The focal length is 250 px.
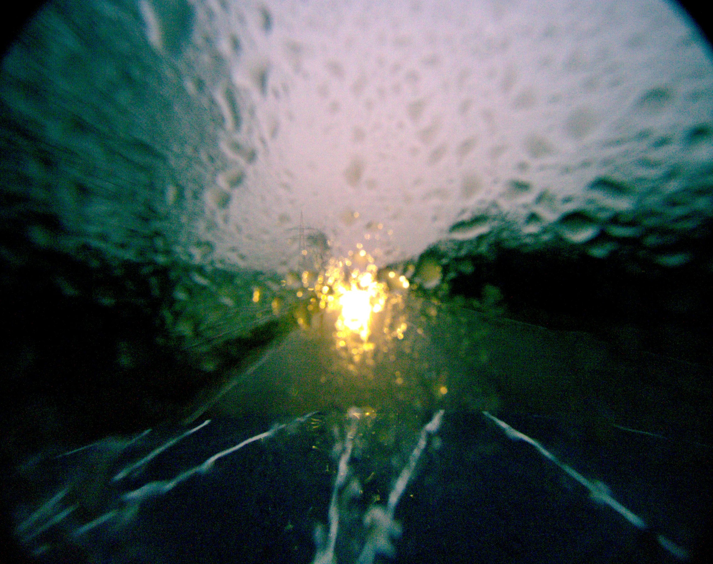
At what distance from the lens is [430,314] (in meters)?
12.3

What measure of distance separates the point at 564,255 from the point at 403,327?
920 cm

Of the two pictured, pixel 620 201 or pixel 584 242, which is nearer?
pixel 620 201

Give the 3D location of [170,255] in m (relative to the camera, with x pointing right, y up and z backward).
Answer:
(-4.95, 0.79, -6.63)

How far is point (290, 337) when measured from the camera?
817 centimetres

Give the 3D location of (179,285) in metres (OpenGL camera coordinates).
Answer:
(-4.56, -0.02, -6.40)

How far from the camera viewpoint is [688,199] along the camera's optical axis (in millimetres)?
7919

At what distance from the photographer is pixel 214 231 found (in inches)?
317

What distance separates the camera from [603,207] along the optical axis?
10099mm

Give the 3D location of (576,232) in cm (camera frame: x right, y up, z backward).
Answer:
(1037, 249, -1189)

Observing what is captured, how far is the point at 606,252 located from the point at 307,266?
30.2m

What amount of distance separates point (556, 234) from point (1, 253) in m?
18.9

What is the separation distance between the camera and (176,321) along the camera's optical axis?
6434mm

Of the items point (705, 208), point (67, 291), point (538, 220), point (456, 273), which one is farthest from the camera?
point (456, 273)

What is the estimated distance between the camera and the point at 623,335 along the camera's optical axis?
729 centimetres

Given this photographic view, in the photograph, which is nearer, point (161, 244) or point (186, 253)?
point (161, 244)

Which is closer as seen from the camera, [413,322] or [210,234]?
[210,234]

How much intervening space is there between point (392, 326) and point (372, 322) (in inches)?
45.6

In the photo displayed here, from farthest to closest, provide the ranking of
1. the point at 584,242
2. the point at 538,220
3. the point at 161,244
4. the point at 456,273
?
the point at 456,273, the point at 538,220, the point at 584,242, the point at 161,244

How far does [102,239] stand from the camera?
5268mm

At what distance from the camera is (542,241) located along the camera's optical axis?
14294 mm

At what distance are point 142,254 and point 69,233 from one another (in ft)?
5.60

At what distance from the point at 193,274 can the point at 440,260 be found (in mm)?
31467
